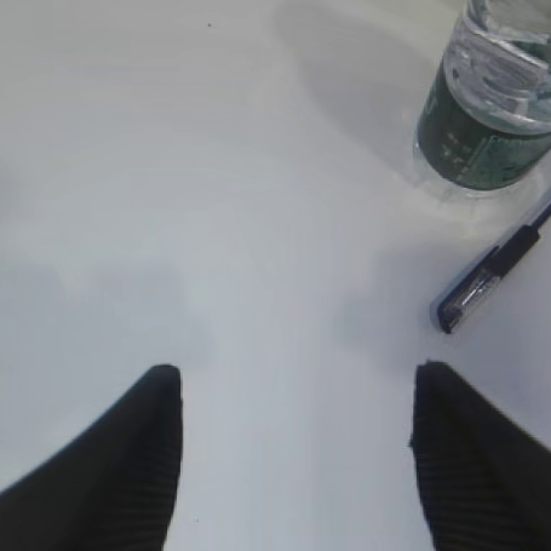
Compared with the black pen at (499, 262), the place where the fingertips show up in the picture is lower.
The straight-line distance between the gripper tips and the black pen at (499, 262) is 20.3 centimeters.
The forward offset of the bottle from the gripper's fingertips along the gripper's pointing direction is 10.3 centimeters.
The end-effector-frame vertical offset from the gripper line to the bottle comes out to 6.5 centimeters up.
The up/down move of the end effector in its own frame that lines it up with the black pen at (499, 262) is 3.9 centimeters down.
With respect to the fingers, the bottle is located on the right.
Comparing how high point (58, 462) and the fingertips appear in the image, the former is lower.
